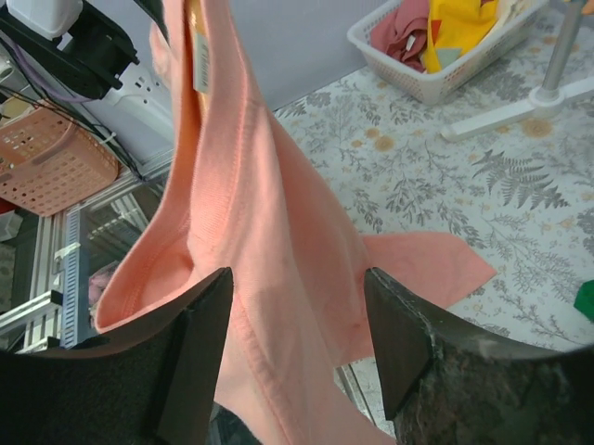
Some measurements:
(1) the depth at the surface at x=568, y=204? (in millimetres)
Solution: Roughly 549 mm from the viewpoint.
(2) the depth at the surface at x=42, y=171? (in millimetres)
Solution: Roughly 791 mm from the viewpoint.
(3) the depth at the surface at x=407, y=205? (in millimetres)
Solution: Roughly 632 mm from the viewpoint.
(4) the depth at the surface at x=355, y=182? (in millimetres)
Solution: Roughly 692 mm from the viewpoint.
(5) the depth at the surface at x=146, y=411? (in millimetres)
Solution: Roughly 69 mm from the viewpoint.
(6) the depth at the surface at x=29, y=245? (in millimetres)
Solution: Roughly 2212 mm from the viewpoint.
